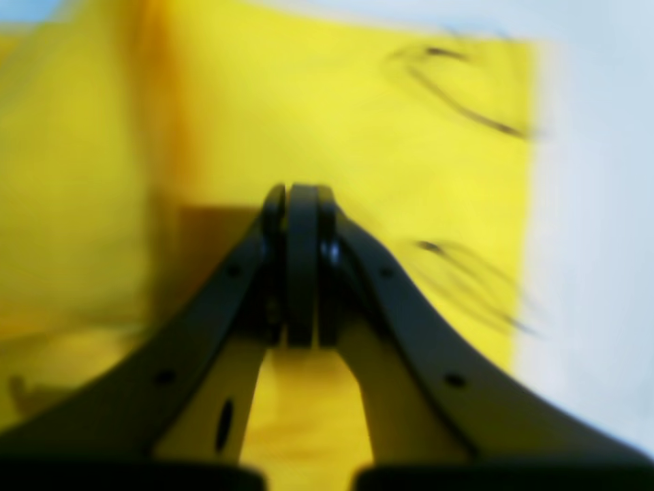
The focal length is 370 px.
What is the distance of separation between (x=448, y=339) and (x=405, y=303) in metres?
0.01

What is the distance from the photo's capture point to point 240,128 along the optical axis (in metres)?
0.13

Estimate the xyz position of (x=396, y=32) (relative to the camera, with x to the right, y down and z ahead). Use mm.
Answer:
(27, -83, 146)

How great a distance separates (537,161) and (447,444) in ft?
0.46

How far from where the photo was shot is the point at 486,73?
151 millimetres

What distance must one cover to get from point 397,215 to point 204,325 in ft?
0.33

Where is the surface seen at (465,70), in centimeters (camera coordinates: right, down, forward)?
(5.4, -6.9, 15.0)

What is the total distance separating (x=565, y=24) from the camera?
0.15m

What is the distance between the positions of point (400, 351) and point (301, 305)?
3.2cm

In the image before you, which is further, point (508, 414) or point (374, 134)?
point (374, 134)

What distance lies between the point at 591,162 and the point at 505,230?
0.148 feet

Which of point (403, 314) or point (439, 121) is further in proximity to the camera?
point (439, 121)

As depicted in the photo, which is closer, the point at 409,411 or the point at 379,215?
the point at 409,411

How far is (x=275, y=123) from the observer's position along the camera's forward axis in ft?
0.44

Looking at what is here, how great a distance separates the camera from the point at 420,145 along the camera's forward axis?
15.1 centimetres

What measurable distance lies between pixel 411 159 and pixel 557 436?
0.12 m

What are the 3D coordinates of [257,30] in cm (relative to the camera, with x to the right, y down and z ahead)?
(-2.5, -7.8, 13.3)

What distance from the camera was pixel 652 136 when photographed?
0.530 feet

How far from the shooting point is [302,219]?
0.09 meters

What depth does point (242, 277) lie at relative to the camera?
8.1 cm

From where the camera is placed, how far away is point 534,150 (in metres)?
0.16
